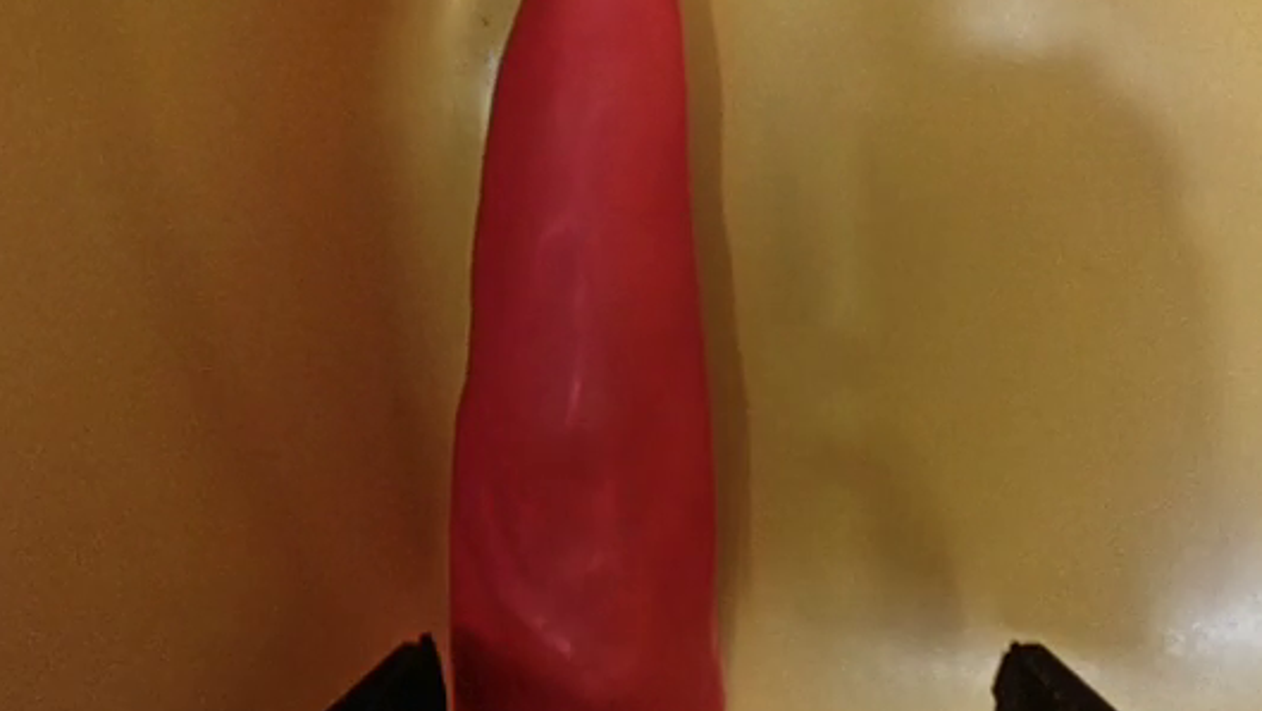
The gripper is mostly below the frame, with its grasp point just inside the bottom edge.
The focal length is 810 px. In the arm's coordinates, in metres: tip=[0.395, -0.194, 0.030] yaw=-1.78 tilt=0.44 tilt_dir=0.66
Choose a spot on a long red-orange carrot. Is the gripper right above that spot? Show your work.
Long red-orange carrot: at (588, 683)
Spot straight below the gripper: (734, 664)
Gap right in the image ≈ -0.014 m
Gap up in the image ≈ 0.003 m
Image right, in the arm's axes = (cos(yaw), sin(yaw)) = (cos(-1.78), sin(-1.78)) = (-0.208, -0.978)
Image up, in the arm's axes = (-sin(yaw), cos(yaw)) = (0.978, -0.208)
Move = gap right * image right + gap up * image up = -0.014 * (-0.208, -0.978) + 0.003 * (0.978, -0.208) = (0.006, 0.013) m
Target = tip + move = (0.395, -0.194) + (0.006, 0.013) = (0.401, -0.181) m
Length of the move = sqrt(0.006^2 + 0.013^2) = 0.014 m
Lined up (within 0.02 m)? 0.014 < 0.02, so yes
